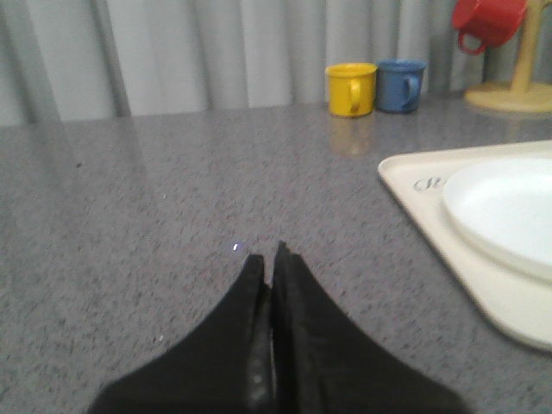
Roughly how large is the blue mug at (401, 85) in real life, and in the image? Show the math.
Actual size ≈ 6.4 cm
Edges: (376, 84), (420, 87)
Size in pixels = √((420 - 376)² + (87 - 84)²) = 44 px
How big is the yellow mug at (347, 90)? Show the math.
Actual size ≈ 6.8 cm
Edges: (329, 90), (374, 90)
Size in pixels = 374 - 329 = 45 px
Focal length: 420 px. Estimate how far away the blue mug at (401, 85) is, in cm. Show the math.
Distance from the camera = focal length · actual size / size in pixels = 420 · 6.4 / 44 = 61.1 cm
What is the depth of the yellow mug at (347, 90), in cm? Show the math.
Distance from the camera = focal length · actual size / size in pixels = 420 · 6.8 / 45 = 63.5 cm
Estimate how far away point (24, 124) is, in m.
0.704
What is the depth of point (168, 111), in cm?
71.8
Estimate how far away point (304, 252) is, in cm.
33.8
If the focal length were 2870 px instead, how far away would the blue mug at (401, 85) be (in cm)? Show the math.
Distance from the camera = focal length · actual size / size in pixels = 2870 · 6.4 / 44 = 417.5 cm
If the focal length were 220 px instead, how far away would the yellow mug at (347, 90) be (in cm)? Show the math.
Distance from the camera = focal length · actual size / size in pixels = 220 · 6.8 / 45 = 33.2 cm
